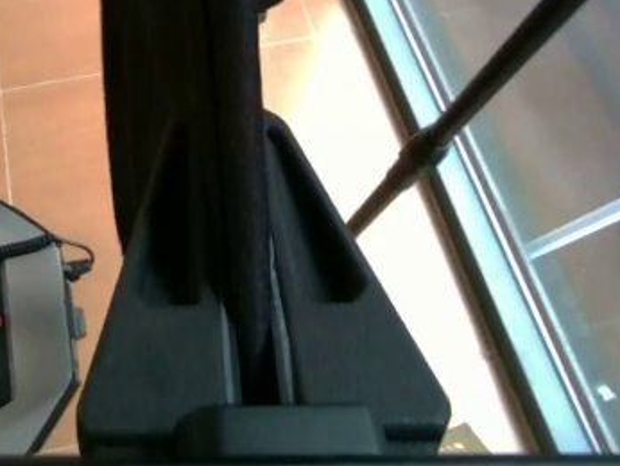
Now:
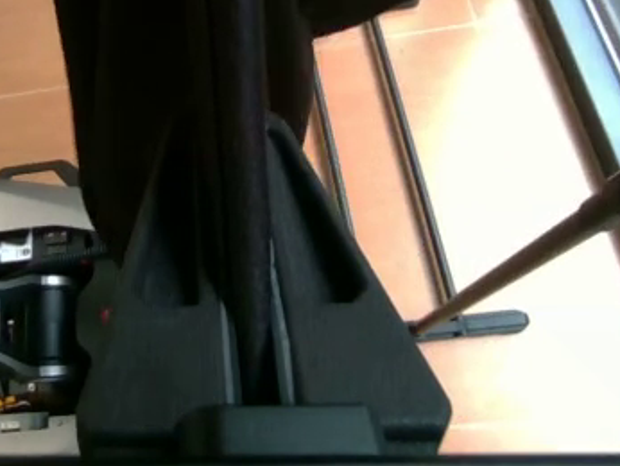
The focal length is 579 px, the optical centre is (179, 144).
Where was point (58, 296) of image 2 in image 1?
out of view
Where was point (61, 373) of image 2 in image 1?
out of view
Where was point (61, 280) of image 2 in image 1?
out of view
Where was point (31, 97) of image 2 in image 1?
out of view
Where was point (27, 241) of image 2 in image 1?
out of view
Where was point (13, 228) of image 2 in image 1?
out of view
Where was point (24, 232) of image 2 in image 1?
out of view
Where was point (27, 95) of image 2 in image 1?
out of view
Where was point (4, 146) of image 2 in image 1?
out of view
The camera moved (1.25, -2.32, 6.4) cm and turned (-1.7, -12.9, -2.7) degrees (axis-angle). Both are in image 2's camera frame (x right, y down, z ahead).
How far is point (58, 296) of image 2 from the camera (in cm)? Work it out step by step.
Match in image 1: out of view, so can't triangulate
Depth by eye: about 97.4 cm
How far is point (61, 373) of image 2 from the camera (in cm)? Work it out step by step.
Match in image 1: out of view, so can't triangulate
Depth by eye: about 92.2 cm
